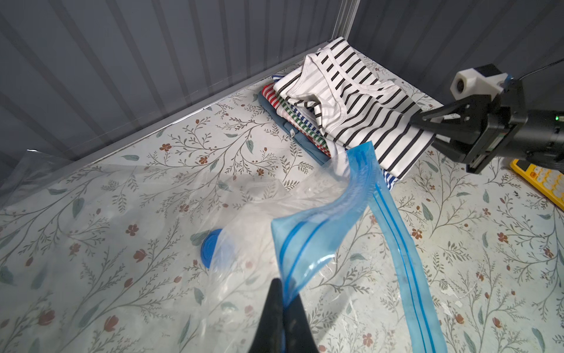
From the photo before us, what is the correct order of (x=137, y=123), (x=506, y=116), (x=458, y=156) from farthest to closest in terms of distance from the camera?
1. (x=137, y=123)
2. (x=458, y=156)
3. (x=506, y=116)

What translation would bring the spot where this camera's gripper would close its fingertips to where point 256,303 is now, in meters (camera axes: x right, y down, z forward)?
(-0.032, 0.102, 0.157)

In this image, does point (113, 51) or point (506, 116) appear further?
point (113, 51)

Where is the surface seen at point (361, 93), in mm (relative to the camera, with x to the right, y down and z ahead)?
(158, -152, 391)

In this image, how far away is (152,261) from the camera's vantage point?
27.0 centimetres

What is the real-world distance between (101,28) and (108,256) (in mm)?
295

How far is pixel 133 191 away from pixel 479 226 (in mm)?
598

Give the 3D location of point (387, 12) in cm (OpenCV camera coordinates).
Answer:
(29.1, -42.2, 54.8)

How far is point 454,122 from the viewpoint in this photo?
9.90 inches

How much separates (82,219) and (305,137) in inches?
14.82

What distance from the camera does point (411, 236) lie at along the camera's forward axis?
1.076ft

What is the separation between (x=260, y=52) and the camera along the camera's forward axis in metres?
0.495

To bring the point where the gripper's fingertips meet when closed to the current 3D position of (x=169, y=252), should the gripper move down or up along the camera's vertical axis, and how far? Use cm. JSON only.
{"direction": "down", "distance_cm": 5.1}

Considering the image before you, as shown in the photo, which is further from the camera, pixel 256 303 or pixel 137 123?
pixel 137 123

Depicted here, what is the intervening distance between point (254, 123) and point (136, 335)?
35.4 centimetres

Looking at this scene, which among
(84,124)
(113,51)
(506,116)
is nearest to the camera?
(506,116)

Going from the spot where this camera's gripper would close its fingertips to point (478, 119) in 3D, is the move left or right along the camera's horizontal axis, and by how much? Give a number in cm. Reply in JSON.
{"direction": "right", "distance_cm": 23.3}

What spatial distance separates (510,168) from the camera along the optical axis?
0.431m

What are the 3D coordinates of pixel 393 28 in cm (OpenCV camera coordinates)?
(31.3, -38.5, 55.5)

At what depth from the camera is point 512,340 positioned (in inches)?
10.71

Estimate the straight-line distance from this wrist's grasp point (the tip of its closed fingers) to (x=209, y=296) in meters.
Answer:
0.210

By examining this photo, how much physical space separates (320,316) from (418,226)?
8.72 inches

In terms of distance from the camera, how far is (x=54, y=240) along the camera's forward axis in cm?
27.1

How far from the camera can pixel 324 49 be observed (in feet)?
1.333

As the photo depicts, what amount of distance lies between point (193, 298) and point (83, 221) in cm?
19.7

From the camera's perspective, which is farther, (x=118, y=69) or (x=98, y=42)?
(x=118, y=69)

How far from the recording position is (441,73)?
52.7 centimetres
